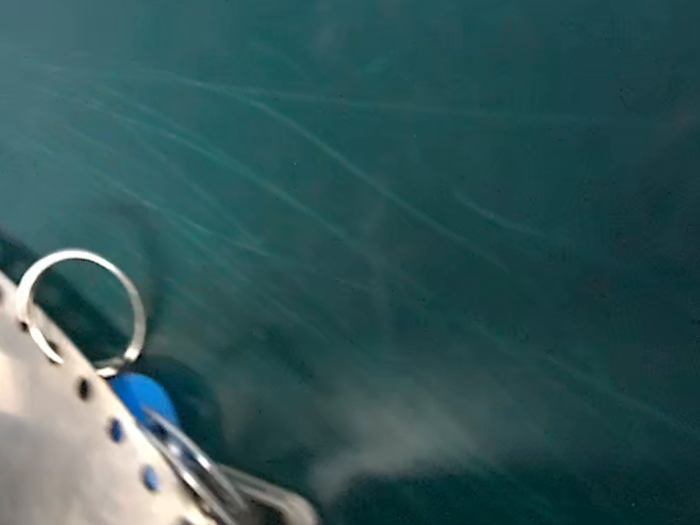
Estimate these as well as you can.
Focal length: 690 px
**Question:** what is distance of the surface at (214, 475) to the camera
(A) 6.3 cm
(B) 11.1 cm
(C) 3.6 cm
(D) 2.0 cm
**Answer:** B

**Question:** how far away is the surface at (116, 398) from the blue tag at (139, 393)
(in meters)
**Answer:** 0.004 m

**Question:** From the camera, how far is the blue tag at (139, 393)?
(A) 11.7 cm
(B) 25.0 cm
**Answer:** A

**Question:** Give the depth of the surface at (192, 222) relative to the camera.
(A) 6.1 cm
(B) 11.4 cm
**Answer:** B

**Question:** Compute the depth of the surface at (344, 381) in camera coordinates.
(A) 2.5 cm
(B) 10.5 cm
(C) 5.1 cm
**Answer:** B

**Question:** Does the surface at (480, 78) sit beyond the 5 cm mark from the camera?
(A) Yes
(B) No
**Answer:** A

